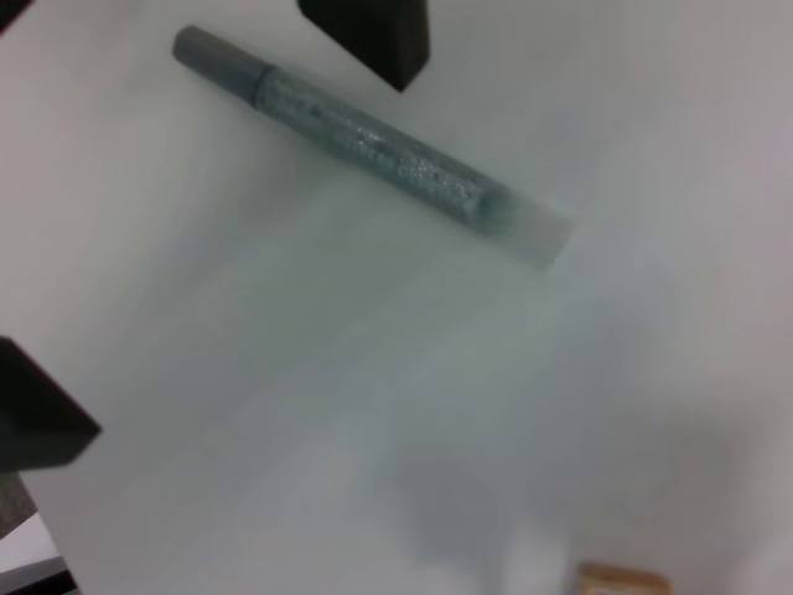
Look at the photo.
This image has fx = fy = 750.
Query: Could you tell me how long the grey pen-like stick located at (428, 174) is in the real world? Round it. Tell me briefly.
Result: 12 cm, roughly.
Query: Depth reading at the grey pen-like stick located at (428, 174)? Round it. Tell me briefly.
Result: Roughly 20 cm from the viewpoint.
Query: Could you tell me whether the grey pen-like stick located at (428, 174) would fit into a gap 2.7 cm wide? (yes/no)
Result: Yes
